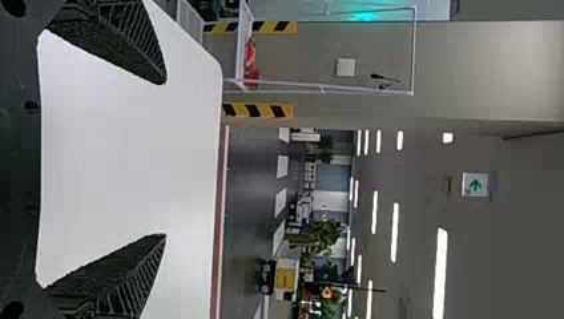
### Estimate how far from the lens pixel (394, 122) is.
2.27 meters

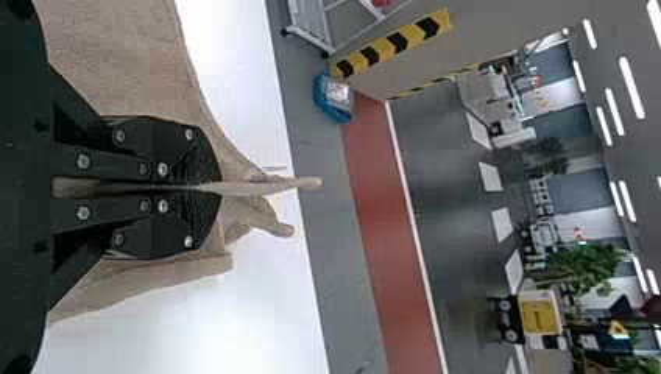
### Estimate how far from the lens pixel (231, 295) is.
0.32 meters

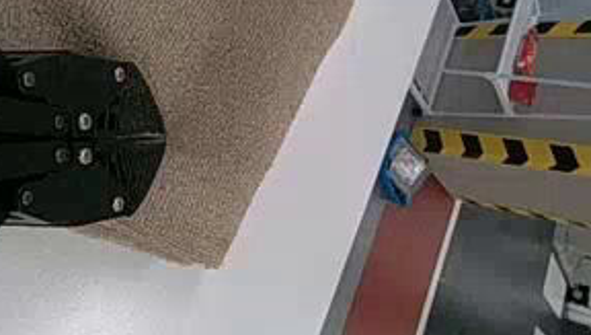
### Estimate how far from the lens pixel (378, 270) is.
2.21 meters

